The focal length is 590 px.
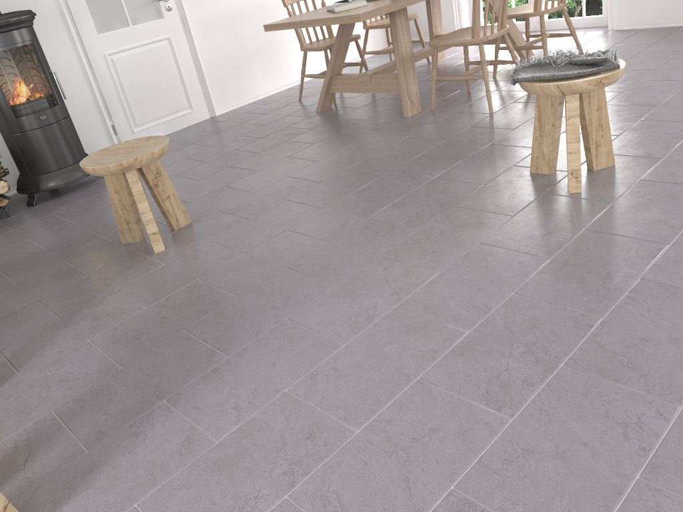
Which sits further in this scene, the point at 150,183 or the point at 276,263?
the point at 150,183

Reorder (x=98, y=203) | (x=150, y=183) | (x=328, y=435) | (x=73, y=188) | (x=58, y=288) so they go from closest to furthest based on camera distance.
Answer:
(x=328, y=435) < (x=58, y=288) < (x=150, y=183) < (x=98, y=203) < (x=73, y=188)

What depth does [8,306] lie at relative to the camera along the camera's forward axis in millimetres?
2694

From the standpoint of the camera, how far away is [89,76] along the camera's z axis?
4663 millimetres

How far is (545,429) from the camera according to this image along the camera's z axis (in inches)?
56.4

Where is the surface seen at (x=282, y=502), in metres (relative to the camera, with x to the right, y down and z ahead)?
(-0.14, 0.58, 1.40)

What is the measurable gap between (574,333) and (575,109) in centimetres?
113

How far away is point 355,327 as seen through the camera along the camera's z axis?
1.98 meters

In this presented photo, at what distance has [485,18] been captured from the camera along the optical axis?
3.69 metres

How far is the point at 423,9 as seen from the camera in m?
6.64

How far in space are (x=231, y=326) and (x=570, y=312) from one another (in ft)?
3.79

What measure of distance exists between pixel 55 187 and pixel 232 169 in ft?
4.13

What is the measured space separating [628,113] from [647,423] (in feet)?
7.94

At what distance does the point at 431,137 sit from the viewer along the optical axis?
364 centimetres

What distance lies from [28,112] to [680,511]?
412 cm

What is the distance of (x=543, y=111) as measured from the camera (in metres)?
2.65

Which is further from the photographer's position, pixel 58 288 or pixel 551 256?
pixel 58 288

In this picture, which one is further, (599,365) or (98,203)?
(98,203)

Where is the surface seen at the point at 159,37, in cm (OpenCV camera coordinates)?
(-154, -185, 499)

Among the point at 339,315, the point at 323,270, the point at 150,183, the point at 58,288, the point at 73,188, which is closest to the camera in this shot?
the point at 339,315

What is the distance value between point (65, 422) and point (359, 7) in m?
3.25

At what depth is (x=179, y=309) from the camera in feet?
7.68

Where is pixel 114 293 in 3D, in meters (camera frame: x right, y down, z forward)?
(-0.99, 0.16, 2.59)
